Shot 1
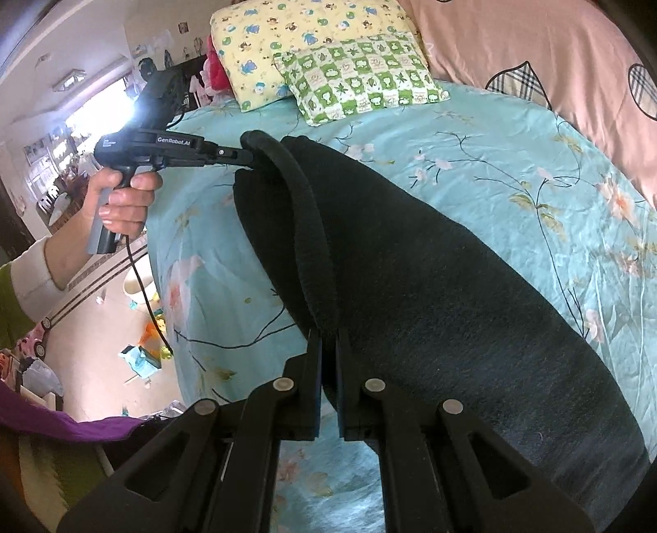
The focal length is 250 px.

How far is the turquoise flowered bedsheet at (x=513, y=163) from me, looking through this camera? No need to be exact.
26 cm
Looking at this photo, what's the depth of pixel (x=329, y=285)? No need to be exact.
13 cm
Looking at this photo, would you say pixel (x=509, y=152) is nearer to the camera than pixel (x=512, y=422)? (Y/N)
N
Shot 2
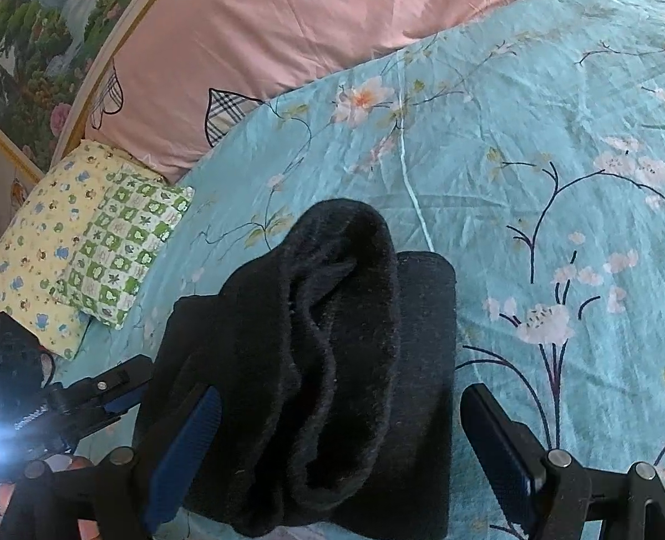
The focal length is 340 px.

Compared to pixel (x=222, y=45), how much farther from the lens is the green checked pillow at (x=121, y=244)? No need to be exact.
12 cm
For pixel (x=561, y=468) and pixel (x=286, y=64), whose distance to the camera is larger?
pixel (x=286, y=64)
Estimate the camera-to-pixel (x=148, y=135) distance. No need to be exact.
67 cm
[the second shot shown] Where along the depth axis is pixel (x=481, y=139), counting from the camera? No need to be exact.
24 cm
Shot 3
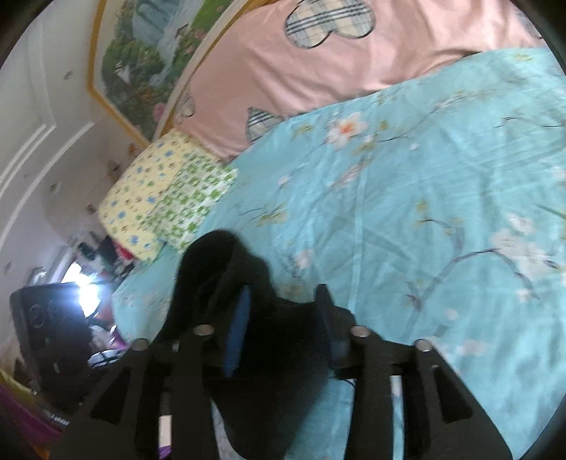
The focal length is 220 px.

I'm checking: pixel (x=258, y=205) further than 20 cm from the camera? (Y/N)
Y
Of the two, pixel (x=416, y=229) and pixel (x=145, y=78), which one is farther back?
pixel (x=145, y=78)
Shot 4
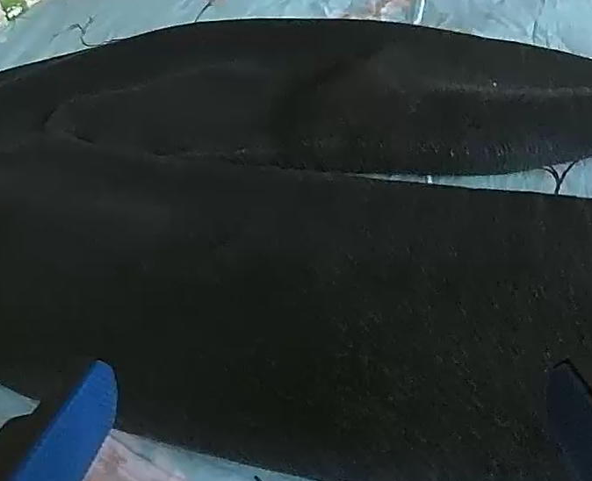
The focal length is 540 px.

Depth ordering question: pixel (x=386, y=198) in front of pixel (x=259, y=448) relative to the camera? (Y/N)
N
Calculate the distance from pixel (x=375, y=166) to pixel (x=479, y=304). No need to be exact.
9 cm
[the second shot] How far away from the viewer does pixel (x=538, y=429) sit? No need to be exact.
10 cm
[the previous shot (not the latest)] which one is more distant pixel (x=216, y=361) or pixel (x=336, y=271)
pixel (x=336, y=271)
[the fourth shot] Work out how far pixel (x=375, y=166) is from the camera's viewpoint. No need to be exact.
23 cm
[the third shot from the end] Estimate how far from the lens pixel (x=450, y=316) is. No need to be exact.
14 cm
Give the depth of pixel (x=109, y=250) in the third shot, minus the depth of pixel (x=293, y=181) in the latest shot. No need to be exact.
201 cm
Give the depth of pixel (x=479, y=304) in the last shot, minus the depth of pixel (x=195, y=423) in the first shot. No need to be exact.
11 cm
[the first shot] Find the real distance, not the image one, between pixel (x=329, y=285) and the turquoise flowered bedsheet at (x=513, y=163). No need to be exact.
34 cm
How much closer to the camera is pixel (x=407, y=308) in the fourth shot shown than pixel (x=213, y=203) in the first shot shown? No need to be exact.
12 cm
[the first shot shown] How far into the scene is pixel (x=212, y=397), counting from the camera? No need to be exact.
15 cm
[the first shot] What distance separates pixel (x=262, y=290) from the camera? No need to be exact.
20 cm
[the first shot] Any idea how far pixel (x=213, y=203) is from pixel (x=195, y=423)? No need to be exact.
29 cm
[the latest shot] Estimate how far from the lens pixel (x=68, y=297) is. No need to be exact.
23 cm
